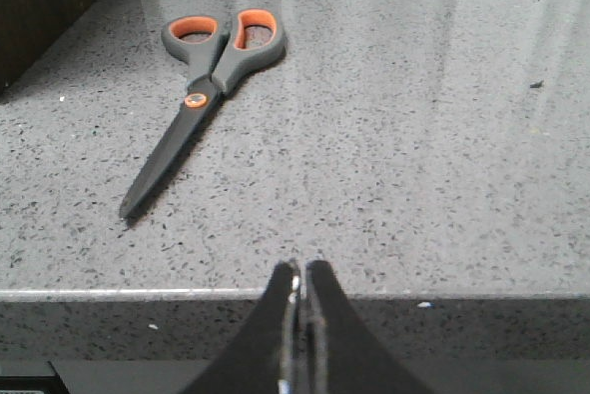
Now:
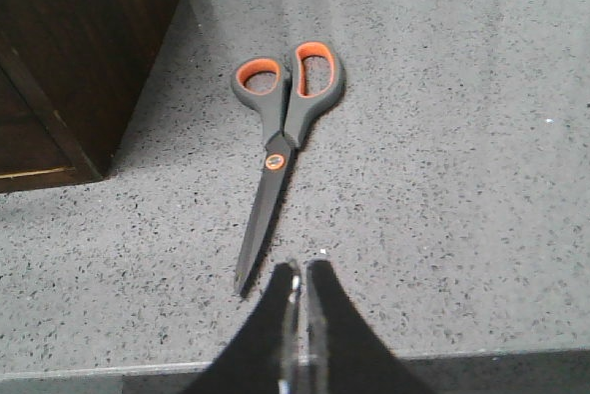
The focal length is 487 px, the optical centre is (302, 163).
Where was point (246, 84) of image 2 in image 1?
[178, 37]
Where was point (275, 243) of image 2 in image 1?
[180, 177]
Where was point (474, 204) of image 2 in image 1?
[410, 157]
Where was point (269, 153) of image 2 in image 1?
[190, 92]
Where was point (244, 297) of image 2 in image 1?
[130, 226]
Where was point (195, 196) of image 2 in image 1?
[95, 129]
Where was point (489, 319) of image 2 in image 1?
[417, 261]
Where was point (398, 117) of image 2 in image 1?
[338, 80]
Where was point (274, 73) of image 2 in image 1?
[211, 32]
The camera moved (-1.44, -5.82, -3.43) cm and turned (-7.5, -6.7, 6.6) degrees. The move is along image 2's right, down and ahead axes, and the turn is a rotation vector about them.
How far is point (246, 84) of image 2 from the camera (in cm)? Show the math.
In image 1: (178, 37)
Lens distortion: small
Corrected for the turn = (178, 37) rotated by (7.5, 6.7, -6.6) degrees = (216, -17)
Parallax in y = -17 − 84 = -101 px
Pixels from centre = -17 − 163 = -180 px
Depth = (focal length × move down − pixels from centre × move ahead) / parallax = (487 × (-5.82) − (-180) × (-3.43)) / (-101) = (-2834.34 − 617.4) / (-101) = -3451.74 / (-101) = 34.2 cm
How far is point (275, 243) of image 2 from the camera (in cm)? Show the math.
In image 1: (180, 177)
Lens distortion: small
Corrected for the turn = (180, 177) rotated by (7.5, 6.7, -6.6) degrees = (237, 124)
Parallax in y = 124 − 243 = -119 px
Pixels from centre = 124 − 163 = -39 px
Depth = (focal length × move down − pixels from centre × move ahead) / parallax = (487 × (-5.82) − (-39) × (-3.43)) / (-119) = (-2834.34 − 133.77) / (-119) = -2968.11 / (-119) = 24.9 cm
